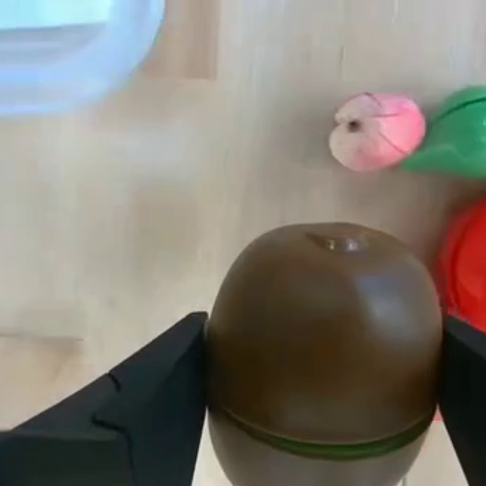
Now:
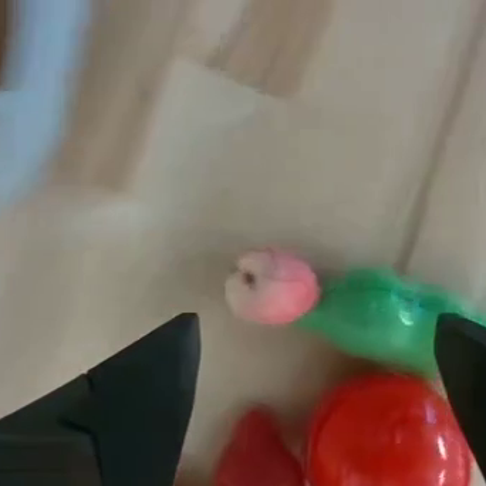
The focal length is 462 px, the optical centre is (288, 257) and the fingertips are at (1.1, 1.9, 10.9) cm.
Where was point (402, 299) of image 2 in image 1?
out of view
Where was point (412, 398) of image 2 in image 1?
out of view
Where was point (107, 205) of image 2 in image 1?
[198, 94]
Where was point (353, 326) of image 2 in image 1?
[466, 149]
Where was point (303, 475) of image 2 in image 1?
[448, 306]
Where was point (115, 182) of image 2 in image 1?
[201, 71]
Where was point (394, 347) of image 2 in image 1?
out of view
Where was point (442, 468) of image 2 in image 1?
out of view
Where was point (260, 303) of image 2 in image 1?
[369, 146]
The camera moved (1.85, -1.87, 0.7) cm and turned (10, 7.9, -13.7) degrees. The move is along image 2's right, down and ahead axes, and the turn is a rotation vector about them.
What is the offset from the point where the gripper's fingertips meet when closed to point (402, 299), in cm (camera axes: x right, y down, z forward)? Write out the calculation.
Same point in image 1: out of view, so can't triangulate
Depth ≈ 14.9 cm
Right of the camera = (x − centre x) × depth ÷ focal length = (402 − 288) × 14.9 ÷ 462 = 3.7 cm
Down from the camera = (y − centre y) × depth ÷ focal length = (299 − 257) × 14.9 ÷ 462 = 1.4 cm
Offset = (right, down, depth) − fingertips = (3.7, 1.4, 14.9) − (1.1, 1.9, 10.9) = (2.6, -0.5, 4.0) cm
Would closing now pinch that exact spot? no
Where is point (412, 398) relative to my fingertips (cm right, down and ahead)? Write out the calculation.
Same point in image 1: out of view, so can't triangulate
Depth ≈ 15.3 cm
Right of the camera = (x − centre x) × depth ÷ focal length = (412 − 288) × 15.3 ÷ 462 = 4.1 cm
Down from the camera = (y − centre y) × depth ÷ focal length = (398 − 257) × 15.3 ÷ 462 = 4.7 cm
Offset = (right, down, depth) − fingertips = (4.1, 4.7, 15.3) − (1.1, 1.9, 10.9) = (3.0, 2.8, 4.4) cm
Would closing now pinch that exact spot? no
